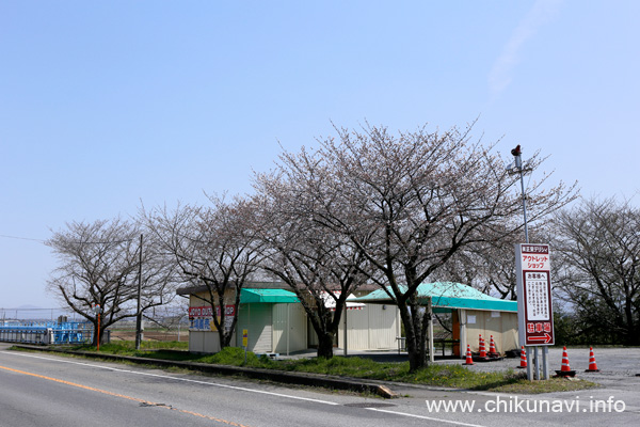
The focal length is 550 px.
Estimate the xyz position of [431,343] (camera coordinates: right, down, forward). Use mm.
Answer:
(4355, 5063, 21656)

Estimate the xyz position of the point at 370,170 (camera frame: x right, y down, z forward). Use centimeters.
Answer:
(149, -127, 1630)

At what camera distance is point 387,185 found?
51.2 feet

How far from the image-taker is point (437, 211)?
52.6 feet

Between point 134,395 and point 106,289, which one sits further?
point 106,289

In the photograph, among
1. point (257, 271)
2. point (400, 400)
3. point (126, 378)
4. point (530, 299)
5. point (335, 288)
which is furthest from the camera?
point (257, 271)

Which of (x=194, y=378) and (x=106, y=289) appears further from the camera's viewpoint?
(x=106, y=289)

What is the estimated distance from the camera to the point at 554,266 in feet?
128

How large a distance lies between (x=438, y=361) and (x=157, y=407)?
1544 centimetres

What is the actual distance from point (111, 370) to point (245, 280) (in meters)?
7.94

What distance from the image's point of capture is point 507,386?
45.6 ft

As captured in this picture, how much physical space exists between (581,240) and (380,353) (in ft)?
60.1

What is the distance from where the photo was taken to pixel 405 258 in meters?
16.1

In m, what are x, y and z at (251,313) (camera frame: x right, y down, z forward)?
(-3.32, 4.81, 26.75)

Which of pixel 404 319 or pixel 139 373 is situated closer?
pixel 404 319

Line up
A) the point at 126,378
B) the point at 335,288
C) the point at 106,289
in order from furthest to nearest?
the point at 106,289, the point at 335,288, the point at 126,378

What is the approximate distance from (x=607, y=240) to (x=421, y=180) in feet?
89.4

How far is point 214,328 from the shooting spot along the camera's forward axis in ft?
89.3

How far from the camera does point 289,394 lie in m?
13.9

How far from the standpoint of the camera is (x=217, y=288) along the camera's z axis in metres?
24.7

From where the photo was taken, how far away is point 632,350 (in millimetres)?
29422

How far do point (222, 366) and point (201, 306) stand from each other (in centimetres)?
940

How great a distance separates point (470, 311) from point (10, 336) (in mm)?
35081
